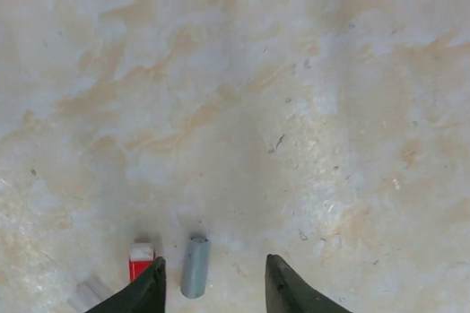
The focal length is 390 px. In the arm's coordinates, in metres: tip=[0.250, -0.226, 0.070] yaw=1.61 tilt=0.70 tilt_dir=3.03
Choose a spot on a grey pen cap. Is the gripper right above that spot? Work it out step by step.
Grey pen cap: pixel (197, 249)
Spot straight below the gripper: (205, 232)
Error right in the picture: about -0.004 m
Error up in the picture: about -0.008 m
Picture right, in the arm's axes = (cos(yaw), sin(yaw)) = (cos(1.61), sin(1.61)) = (-0.039, 0.999)
Picture up, in the arm's axes = (-sin(yaw), cos(yaw)) = (-0.999, -0.039)
Move = error right * picture right + error up * picture up = -0.004 * (-0.039, 0.999) + (-0.008) * (-0.999, -0.039) = (0.008, -0.004) m
Target = tip + move = (0.250, -0.226) + (0.008, -0.004) = (0.258, -0.230) m
Distance to move = sqrt(0.008^2 + (-0.004)^2) = 0.009 m
Lined up (within 0.02 m)? 0.009 < 0.02, so yes
